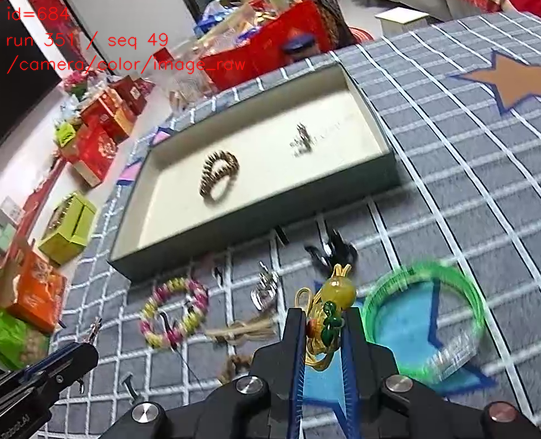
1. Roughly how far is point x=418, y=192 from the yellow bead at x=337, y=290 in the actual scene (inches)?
6.6 inches
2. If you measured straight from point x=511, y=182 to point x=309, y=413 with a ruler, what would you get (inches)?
8.8 inches
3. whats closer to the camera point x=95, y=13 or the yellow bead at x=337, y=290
The yellow bead at x=337, y=290
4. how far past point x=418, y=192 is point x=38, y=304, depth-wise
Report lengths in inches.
42.0 inches
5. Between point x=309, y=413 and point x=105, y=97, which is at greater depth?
Point x=105, y=97
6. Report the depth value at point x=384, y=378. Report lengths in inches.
2.9 inches
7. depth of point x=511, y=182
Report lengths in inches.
8.5 inches
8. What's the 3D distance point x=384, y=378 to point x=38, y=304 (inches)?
68.3 inches
